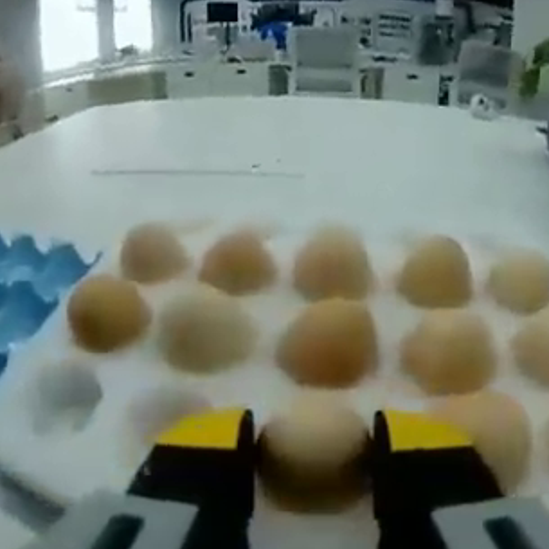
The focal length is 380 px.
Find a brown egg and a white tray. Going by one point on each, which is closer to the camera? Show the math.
Brown egg: at (328, 350), depth ≈ 14.3 cm
White tray: at (63, 465), depth ≈ 9.9 cm
Comparison: 9.9 < 14.3
Answer: white tray
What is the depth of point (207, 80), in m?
2.431
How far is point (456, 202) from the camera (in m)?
0.373
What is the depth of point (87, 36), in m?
4.521
